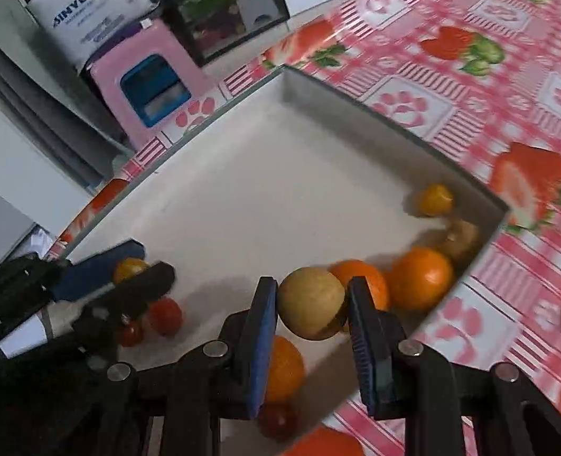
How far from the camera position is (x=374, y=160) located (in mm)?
222

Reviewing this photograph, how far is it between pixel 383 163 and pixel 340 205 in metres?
0.044

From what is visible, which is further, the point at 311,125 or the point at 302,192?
the point at 311,125

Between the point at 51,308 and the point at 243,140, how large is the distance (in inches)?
8.85

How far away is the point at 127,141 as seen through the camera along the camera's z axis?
107.9 cm

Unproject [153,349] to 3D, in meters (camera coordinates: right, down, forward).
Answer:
(-0.090, 0.086, 0.206)

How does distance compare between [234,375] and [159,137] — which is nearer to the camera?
[234,375]

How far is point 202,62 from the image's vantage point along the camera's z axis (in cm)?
131.3

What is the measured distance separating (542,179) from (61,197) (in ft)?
4.480

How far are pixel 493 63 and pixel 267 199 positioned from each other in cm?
25.6

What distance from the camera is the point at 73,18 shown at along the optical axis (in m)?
0.656

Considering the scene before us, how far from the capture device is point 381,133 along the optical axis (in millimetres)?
205

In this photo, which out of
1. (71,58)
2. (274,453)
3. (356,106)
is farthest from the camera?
(71,58)

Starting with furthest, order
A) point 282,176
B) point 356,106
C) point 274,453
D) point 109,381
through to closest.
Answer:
1. point 282,176
2. point 356,106
3. point 274,453
4. point 109,381

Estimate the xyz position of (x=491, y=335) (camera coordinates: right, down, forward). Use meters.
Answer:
(0.119, 0.065, 0.151)

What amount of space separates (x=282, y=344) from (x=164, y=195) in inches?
6.37

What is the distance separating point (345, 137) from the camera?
0.778 feet

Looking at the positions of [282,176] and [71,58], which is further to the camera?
[71,58]

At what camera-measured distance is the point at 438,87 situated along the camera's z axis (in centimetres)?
24.2

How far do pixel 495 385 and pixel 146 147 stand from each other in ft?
0.903

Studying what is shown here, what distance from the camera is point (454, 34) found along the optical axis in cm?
27.0

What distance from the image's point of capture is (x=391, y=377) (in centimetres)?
7.3

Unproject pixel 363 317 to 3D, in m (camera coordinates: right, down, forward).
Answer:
(0.025, 0.028, 0.094)
